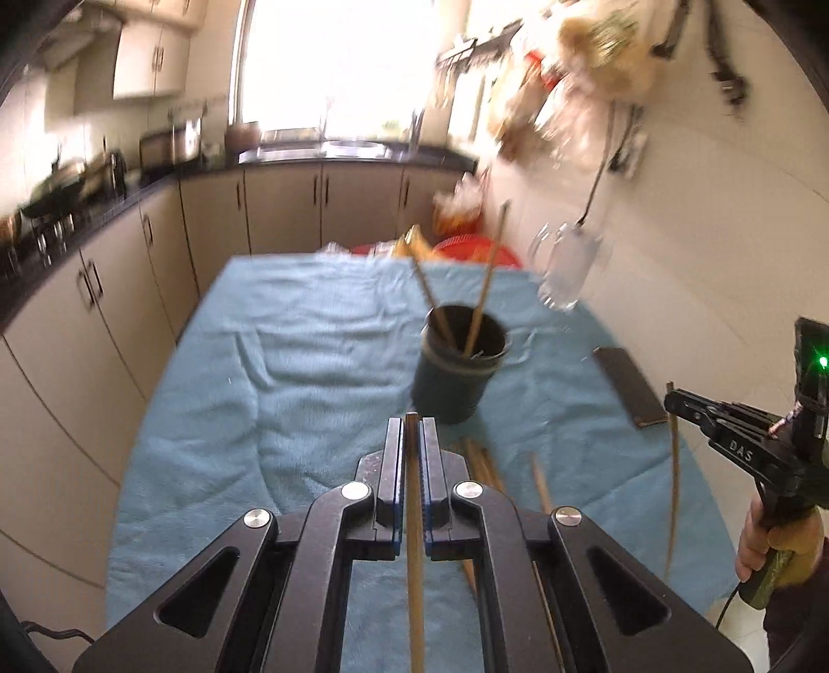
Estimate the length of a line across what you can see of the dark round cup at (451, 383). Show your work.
Actual span ≈ 11.2 cm
Edges: (440, 422), (471, 318)
Span in pixels = sqrt((471 - 440)^2 + (422 - 318)^2) = 109 px
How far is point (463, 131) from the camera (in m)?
1.375
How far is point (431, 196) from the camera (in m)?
1.411
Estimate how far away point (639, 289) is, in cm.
55.6
